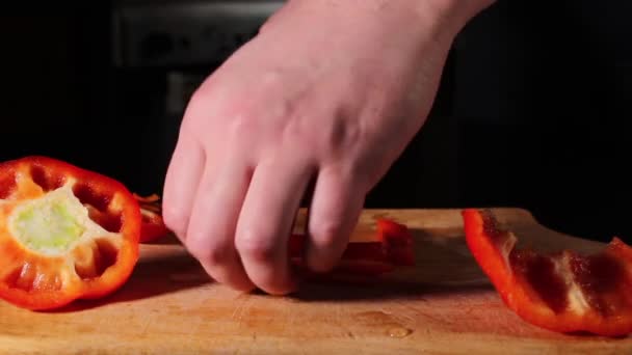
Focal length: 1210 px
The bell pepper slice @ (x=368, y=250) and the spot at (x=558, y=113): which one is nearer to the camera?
bell pepper slice @ (x=368, y=250)
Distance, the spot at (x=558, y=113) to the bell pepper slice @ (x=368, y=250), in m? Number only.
0.222
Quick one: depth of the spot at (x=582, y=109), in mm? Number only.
768
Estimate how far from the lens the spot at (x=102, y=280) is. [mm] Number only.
566
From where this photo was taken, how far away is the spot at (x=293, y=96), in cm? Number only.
50.1
